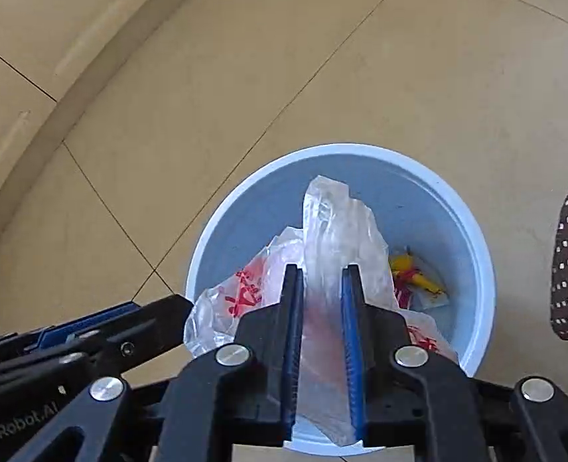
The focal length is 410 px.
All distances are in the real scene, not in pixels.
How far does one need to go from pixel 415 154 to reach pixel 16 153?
856 mm

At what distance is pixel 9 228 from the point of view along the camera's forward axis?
888mm

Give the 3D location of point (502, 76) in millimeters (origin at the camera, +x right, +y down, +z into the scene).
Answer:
(341, -235, 542)

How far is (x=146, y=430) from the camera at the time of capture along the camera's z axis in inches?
2.87

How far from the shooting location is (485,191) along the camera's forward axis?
0.52m

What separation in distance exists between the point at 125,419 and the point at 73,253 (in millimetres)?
802

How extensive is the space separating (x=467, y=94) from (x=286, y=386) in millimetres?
603

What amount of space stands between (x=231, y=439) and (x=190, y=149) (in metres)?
0.69

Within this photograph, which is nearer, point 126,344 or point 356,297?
point 356,297

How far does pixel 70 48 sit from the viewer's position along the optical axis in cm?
74.7

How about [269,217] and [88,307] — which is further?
[88,307]

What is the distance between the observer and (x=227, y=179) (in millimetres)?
669

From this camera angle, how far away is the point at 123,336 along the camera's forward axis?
0.432 ft

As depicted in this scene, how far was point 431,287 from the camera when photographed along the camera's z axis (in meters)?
0.48

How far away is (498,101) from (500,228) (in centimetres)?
20.0

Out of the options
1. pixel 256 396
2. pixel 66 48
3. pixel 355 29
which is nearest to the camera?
pixel 256 396

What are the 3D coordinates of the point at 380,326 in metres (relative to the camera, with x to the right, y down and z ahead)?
(0.023, 0.024, 0.098)

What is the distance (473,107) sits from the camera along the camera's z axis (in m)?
0.55

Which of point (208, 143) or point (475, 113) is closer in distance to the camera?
point (475, 113)

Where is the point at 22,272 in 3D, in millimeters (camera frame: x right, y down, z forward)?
(-613, 117, 820)

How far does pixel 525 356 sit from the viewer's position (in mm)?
443

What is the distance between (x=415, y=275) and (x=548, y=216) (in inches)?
8.20

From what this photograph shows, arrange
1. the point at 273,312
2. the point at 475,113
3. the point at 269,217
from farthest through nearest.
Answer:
1. the point at 475,113
2. the point at 269,217
3. the point at 273,312
